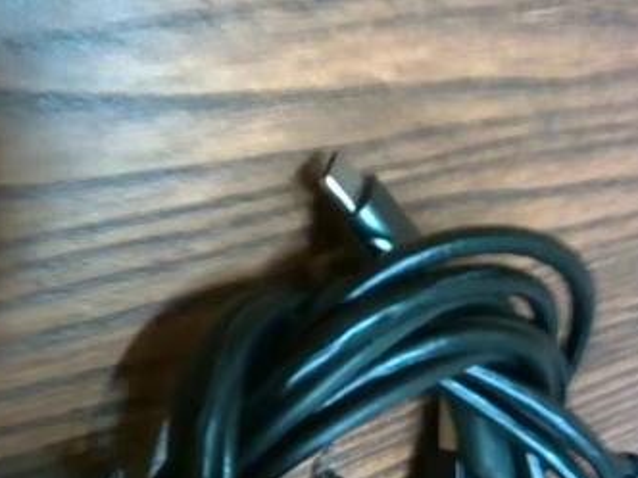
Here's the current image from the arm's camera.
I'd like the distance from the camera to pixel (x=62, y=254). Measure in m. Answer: 0.086
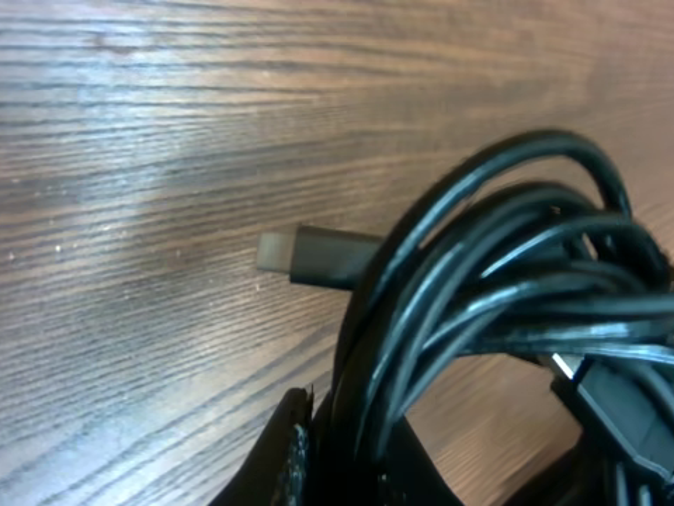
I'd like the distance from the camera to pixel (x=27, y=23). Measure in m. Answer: 0.147
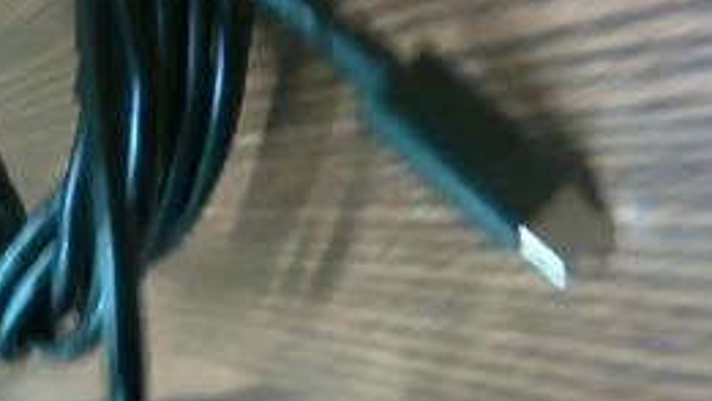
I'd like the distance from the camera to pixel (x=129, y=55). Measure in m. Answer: 0.129
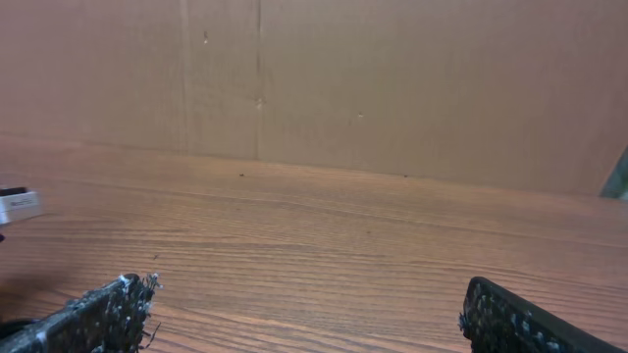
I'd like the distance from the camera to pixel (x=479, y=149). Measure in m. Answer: 0.583
